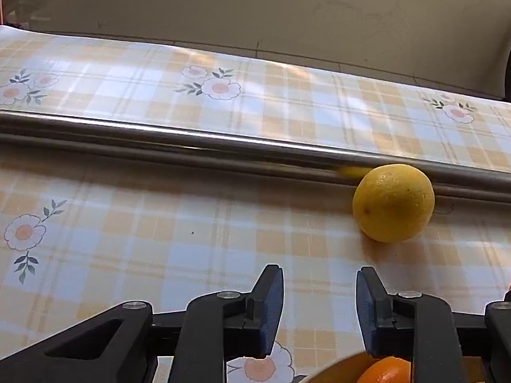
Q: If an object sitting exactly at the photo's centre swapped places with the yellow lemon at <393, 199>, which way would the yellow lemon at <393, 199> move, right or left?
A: Left
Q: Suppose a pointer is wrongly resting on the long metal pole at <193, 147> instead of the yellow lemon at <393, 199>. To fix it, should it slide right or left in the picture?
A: Right
